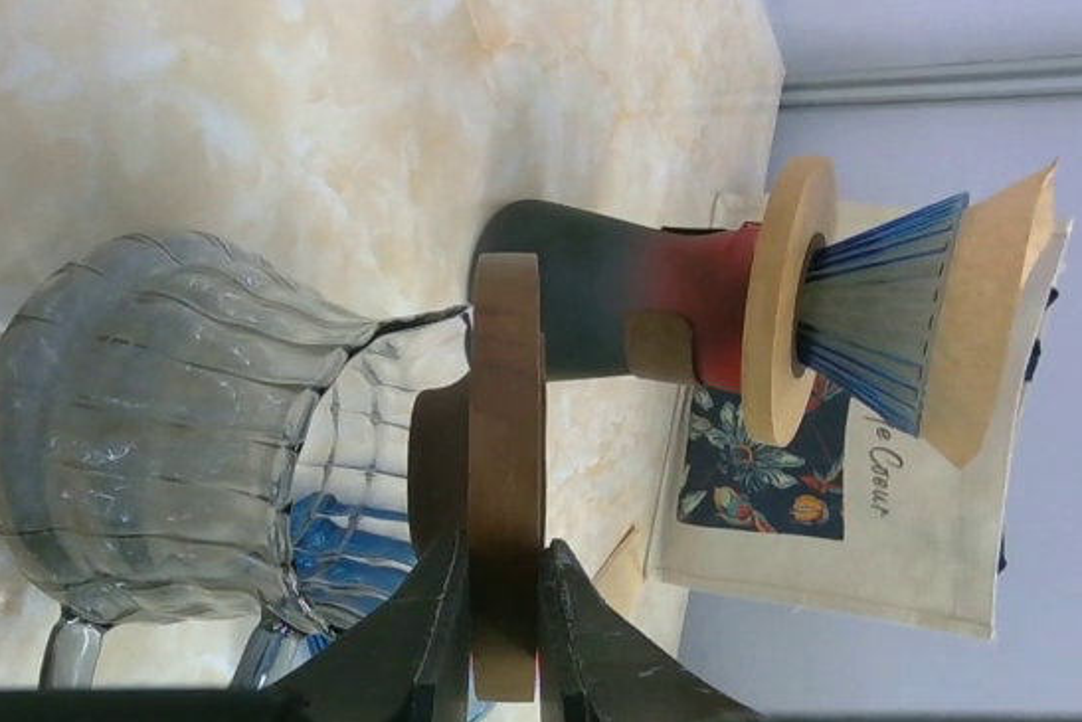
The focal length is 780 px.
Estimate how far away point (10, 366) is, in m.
0.172
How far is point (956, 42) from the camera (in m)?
0.714
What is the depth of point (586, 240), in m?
0.344
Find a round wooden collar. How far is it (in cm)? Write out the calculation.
Location: (800, 214)
Edge pixels: (766, 442), (805, 156)
Size in the image = sqrt((805 - 766)^2 + (442 - 156)^2) = 289 px
Real size ≈ 11.1 cm
Depth = focal length * real size / size in the image = 780 * 11.1 / 289 = 30.0 cm
